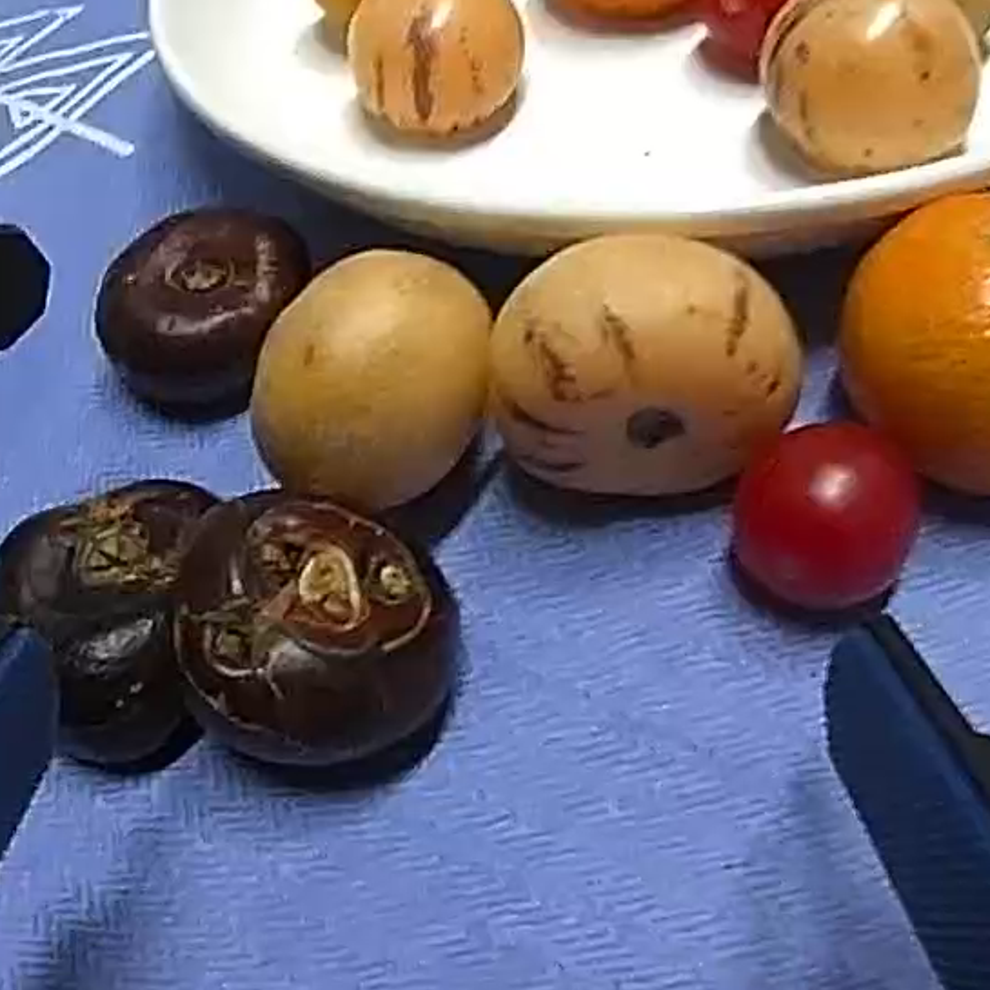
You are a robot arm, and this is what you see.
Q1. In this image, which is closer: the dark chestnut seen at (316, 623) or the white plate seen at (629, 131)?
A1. dark chestnut

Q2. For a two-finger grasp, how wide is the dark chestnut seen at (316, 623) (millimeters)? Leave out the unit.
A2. 37

